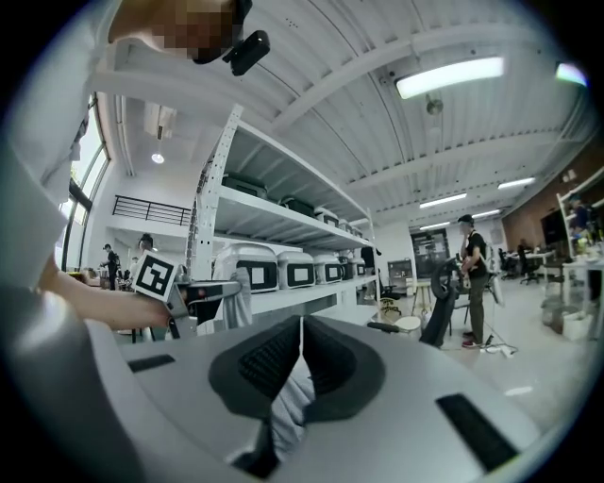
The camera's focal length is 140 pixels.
Q1. Depth estimate for the spot at pixel (378, 222), please. Give it in centimetres. Round it. Write numbers in words.
A1. four hundred forty-seven centimetres

Q2. Depth estimate for the spot at pixel (419, 195), please. Give it in centimetres. Round it. Write numbers in words.
A2. three hundred five centimetres

Q3. Depth estimate for the spot at pixel (209, 226), please. Give it in centimetres. Round it. Write numbers in words.
A3. forty-two centimetres

Q4. Depth estimate for the spot at pixel (217, 171), please. Give it in centimetres. Round it. Write numbers in words.
A4. forty-six centimetres

Q5. Depth estimate for the spot at pixel (349, 200), please. Give it in centimetres. Round it. Write numbers in words.
A5. one hundred forty-two centimetres

Q6. Depth estimate for the spot at pixel (425, 186), please. Give it in centimetres. Round it. Write numbers in words.
A6. two hundred sixty-three centimetres

